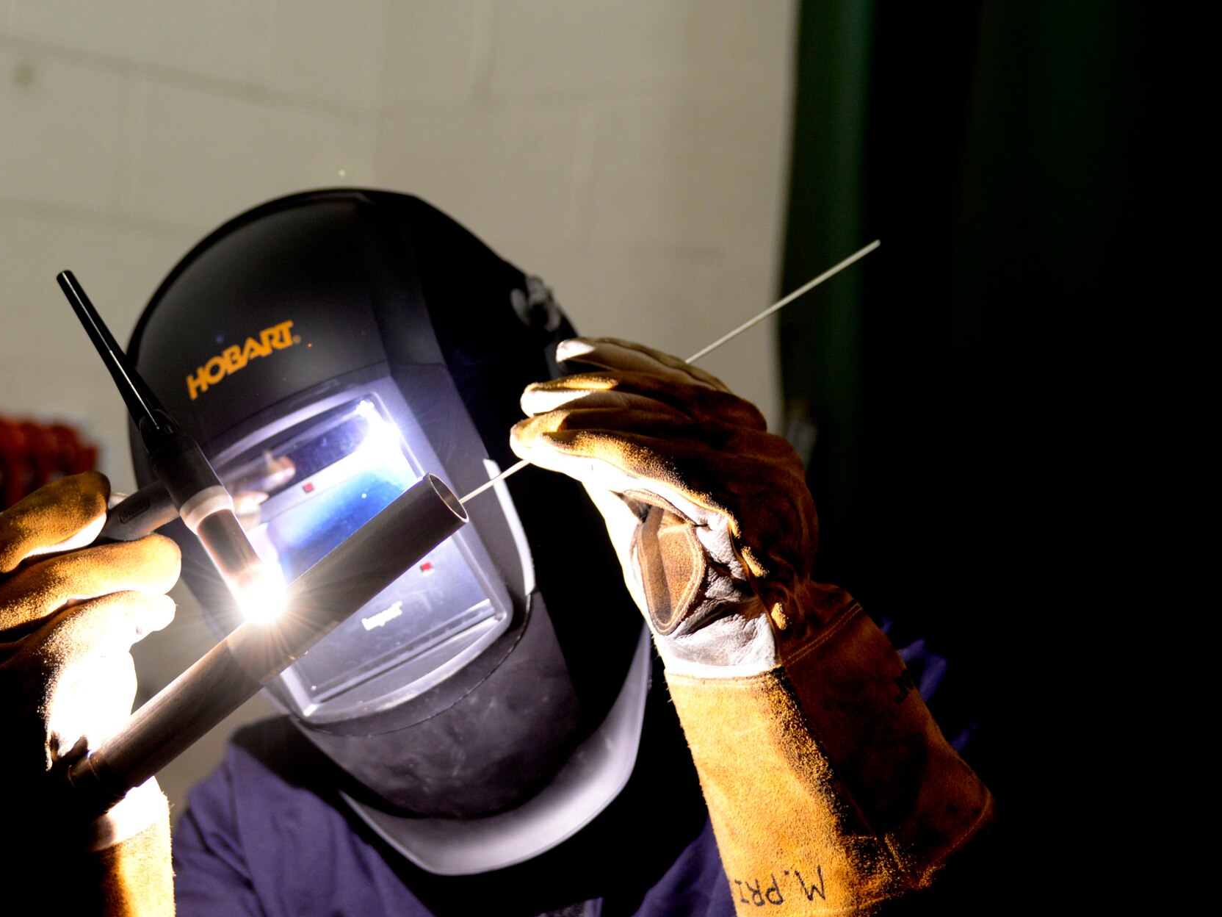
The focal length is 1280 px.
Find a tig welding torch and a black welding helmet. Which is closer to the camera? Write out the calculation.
Tig welding torch: pixel (169, 468), depth ≈ 51.4 cm
Black welding helmet: pixel (351, 431), depth ≈ 63.0 cm
Compare the depths: 51.4 < 63.0
Answer: tig welding torch
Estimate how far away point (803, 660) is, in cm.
56.4
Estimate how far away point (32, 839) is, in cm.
51.8
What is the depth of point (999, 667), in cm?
75.9
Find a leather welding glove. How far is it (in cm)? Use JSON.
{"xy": [758, 640], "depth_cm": 56.7}
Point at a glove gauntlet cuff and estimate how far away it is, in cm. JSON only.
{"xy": [825, 781], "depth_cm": 55.3}
